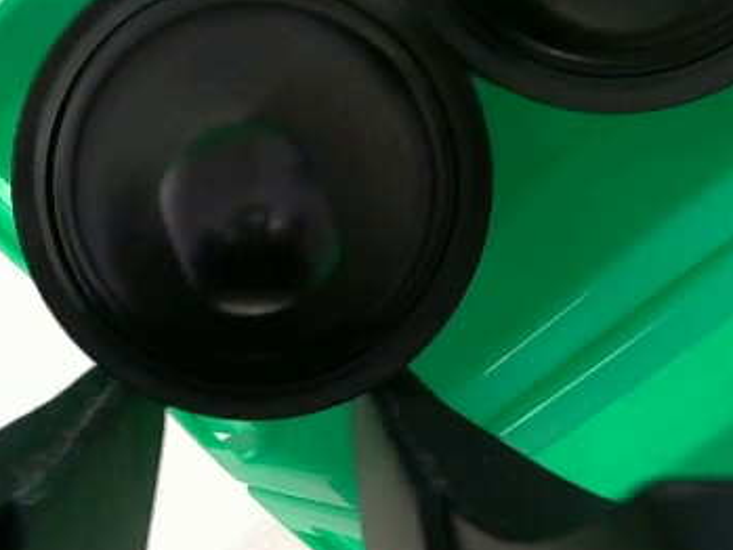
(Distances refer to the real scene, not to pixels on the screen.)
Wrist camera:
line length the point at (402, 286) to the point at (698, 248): 66 millimetres
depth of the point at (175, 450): 244 millimetres
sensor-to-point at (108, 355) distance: 105 millimetres
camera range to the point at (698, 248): 146 millimetres
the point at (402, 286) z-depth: 107 millimetres
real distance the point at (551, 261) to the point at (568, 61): 64 millimetres
